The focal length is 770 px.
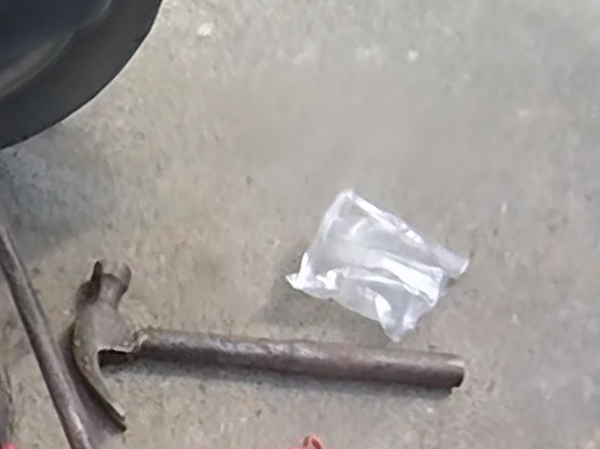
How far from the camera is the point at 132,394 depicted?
61.2cm

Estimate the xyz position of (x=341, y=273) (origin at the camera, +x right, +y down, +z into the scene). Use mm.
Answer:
(35, 42, 654)

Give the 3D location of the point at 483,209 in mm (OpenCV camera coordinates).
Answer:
(175, -13, 753)

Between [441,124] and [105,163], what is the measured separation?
339 millimetres

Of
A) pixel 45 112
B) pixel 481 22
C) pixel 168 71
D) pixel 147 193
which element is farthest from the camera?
pixel 481 22

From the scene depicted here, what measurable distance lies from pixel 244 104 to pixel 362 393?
0.335 meters

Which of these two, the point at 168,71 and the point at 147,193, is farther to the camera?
the point at 168,71

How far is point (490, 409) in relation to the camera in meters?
0.634

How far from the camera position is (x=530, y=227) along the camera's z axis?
29.51 inches

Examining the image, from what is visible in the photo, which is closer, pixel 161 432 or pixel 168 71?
pixel 161 432

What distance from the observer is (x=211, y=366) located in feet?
2.070

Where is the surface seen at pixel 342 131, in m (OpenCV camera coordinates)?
(0.042, -0.093, 0.794)

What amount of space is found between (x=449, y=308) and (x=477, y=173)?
147 millimetres

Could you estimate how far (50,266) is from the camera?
2.204 ft

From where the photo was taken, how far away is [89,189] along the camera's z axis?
0.719 metres

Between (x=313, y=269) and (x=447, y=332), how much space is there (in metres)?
0.133

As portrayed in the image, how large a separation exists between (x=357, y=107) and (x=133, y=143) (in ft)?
0.764

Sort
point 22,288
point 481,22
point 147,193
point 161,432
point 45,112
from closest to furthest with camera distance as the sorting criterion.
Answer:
point 22,288, point 161,432, point 45,112, point 147,193, point 481,22

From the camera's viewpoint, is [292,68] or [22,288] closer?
[22,288]

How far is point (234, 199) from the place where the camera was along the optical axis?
0.732 meters

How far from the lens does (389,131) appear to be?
797 mm

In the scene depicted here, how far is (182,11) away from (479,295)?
0.445m

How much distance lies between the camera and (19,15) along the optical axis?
0.396m
